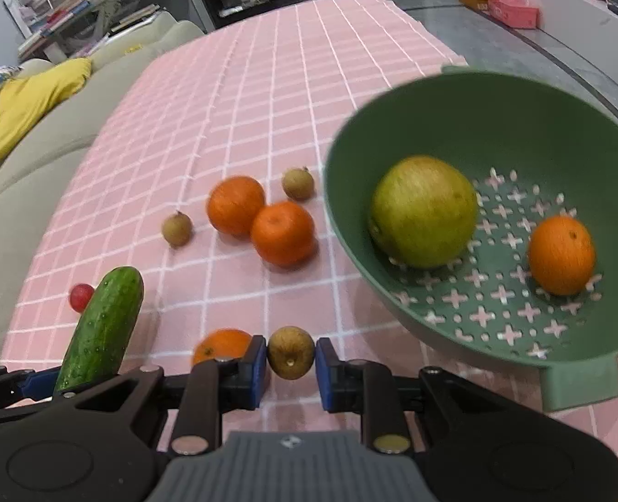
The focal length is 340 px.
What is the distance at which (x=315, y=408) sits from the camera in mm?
177

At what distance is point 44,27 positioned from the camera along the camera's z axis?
3.404ft

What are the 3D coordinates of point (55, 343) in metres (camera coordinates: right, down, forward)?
(-0.245, 0.088, 0.258)

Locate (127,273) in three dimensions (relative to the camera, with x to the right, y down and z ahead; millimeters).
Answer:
(-120, 14, 205)

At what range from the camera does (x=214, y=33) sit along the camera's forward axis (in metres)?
0.751

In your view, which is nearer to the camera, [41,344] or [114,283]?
[114,283]

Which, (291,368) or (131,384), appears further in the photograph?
(291,368)

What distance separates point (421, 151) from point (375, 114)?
0.046 m

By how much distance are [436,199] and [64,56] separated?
1.995 metres

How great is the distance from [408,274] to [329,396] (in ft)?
0.438

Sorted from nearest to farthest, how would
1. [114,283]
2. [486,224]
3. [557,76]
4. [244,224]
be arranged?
[114,283]
[486,224]
[244,224]
[557,76]

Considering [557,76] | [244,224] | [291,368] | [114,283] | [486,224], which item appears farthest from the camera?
[557,76]

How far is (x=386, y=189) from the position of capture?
0.181 meters

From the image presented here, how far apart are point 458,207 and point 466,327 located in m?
0.069

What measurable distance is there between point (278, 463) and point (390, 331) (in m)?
0.153

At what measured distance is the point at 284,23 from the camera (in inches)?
24.72

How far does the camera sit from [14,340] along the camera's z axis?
28.2 centimetres

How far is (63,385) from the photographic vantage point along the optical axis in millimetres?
145

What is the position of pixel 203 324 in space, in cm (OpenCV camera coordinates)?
(-7.4, 5.1, 23.0)

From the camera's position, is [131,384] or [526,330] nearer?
[131,384]

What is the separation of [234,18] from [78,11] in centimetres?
133.2

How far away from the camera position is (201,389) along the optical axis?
0.252 ft

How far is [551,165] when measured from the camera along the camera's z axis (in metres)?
0.197
